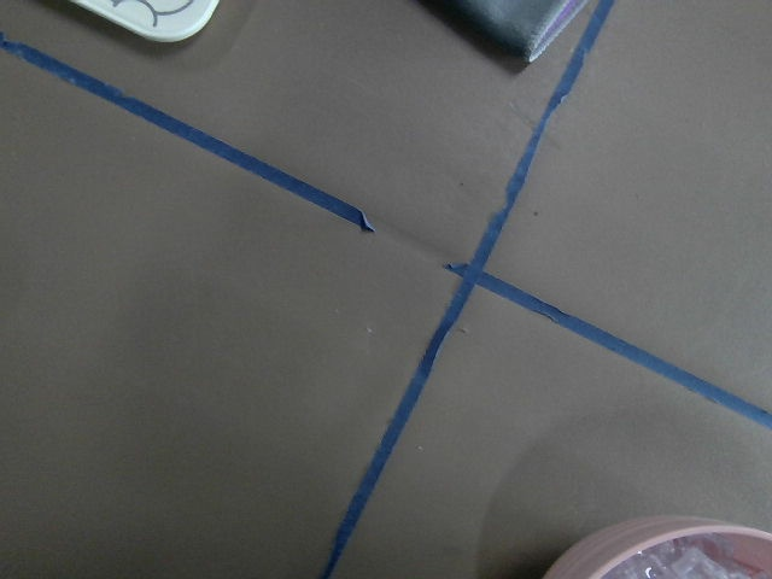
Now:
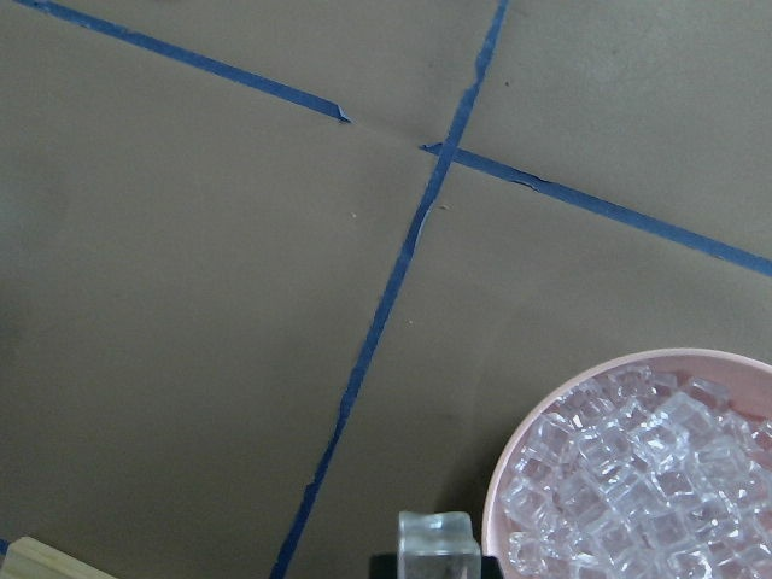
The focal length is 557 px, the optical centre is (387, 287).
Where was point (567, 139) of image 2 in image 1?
[589, 275]
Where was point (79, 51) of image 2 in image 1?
[59, 107]
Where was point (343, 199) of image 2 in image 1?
[358, 312]
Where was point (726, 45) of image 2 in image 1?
[737, 203]
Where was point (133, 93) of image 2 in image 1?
[124, 166]
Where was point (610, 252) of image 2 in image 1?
[622, 392]
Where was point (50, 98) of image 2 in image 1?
[16, 156]
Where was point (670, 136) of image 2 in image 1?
[682, 284]
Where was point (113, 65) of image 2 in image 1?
[102, 130]
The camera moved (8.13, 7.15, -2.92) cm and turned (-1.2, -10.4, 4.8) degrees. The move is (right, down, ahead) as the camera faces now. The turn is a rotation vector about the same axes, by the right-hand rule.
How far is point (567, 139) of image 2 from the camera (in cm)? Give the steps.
Same point in image 1: (589, 275)
Lens distortion: small
Without the rotation = (589, 275) rotated by (1.2, 10.4, -4.8) degrees = (711, 239)
Disparity in x = 711 - 567 = 144 px
Pixels from centre = 711 - 387 = 324 px
Depth = (focal length * move right - pixels from centre * move ahead) / disparity = (557 * 8.13 - 324 * (-2.92)) / 144 = (4528.41 - (-946.08)) / 144 = 5474.49 / 144 = 38.0 cm
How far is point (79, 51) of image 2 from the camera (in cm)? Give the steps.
Same point in image 1: (59, 107)
Lens distortion: small
Without the rotation = (59, 107) rotated by (1.2, 10.4, -4.8) degrees = (169, 132)
Disparity in x = 169 - 79 = 90 px
Pixels from centre = 169 - 387 = -218 px
Depth = (focal length * move right - pixels from centre * move ahead) / disparity = (557 * 8.13 - (-218) * (-2.92)) / 90 = (4528.41 - 636.56) / 90 = 3891.85 / 90 = 43.2 cm
